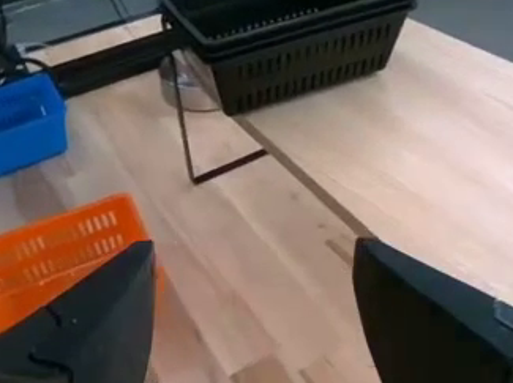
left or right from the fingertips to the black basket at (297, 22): Right.
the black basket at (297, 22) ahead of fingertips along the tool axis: 0.237 m.
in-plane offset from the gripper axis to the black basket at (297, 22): Right 0.041 m / up 0.032 m.
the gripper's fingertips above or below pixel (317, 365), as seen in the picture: Above.
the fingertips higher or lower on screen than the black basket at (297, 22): Lower.
